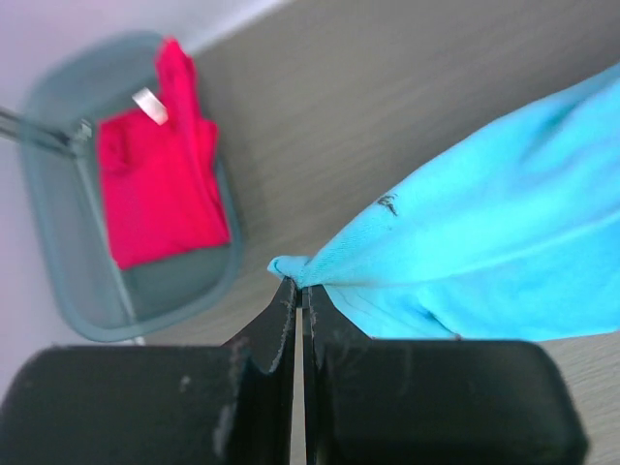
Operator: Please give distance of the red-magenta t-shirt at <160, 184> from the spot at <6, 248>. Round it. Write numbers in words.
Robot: nineteen centimetres
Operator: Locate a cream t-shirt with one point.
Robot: no cream t-shirt in this image
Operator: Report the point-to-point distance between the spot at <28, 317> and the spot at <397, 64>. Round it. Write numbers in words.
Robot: fifty-four centimetres
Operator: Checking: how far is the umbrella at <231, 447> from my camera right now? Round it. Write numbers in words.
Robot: not in this picture
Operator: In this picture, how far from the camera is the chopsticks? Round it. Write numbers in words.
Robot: not in this picture
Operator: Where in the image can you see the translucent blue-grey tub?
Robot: <68, 291>
